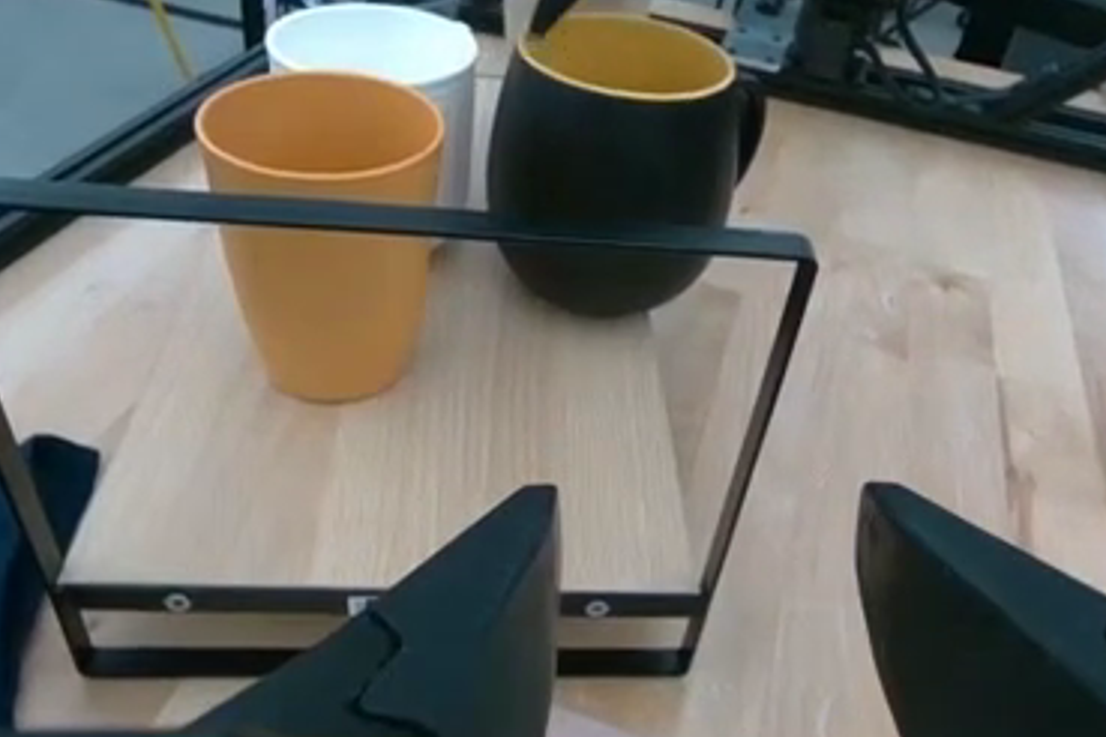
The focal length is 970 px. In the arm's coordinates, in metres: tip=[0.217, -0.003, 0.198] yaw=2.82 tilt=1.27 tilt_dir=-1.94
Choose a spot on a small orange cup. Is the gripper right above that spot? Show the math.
Small orange cup: pixel (307, 133)
Where the gripper would land: below the image
Offset right in the image ≈ -0.113 m
Offset up in the image ≈ 0.246 m
Image right, in the arm's axes = (cos(yaw), sin(yaw)) = (cos(2.82), sin(2.82)) = (-0.949, 0.316)
Image up, in the arm's axes = (-sin(yaw), cos(yaw)) = (-0.316, -0.949)
Move = offset right · image right + offset up · image up = -0.113 · (-0.949, 0.316) + 0.246 · (-0.316, -0.949) = (0.030, -0.269) m
Target = tip + move = (0.217, -0.003) + (0.030, -0.269) = (0.247, -0.272) m
Length of the move = √(0.030² + (-0.269)²) = 0.271 m
Lined up (within 0.02 m)? 0.271 ≥ 0.02, so no
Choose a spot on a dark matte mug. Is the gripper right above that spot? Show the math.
Dark matte mug: pixel (627, 130)
Where the gripper would land: below the image
Offset right in the image ≈ 0.000 m
Offset up in the image ≈ 0.260 m
Image right, in the arm's axes = (cos(yaw), sin(yaw)) = (cos(2.82), sin(2.82)) = (-0.949, 0.316)
Image up, in the arm's axes = (-sin(yaw), cos(yaw)) = (-0.316, -0.949)
Move = offset right · image right + offset up · image up = 0.000 · (-0.949, 0.316) + 0.260 · (-0.316, -0.949) = (-0.082, -0.247) m
Target = tip + move = (0.217, -0.003) + (-0.082, -0.247) = (0.135, -0.250) m
Length of the move = √((-0.082)² + (-0.247)²) = 0.260 m
Lined up (within 0.02 m)? 0.260 ≥ 0.02, so no
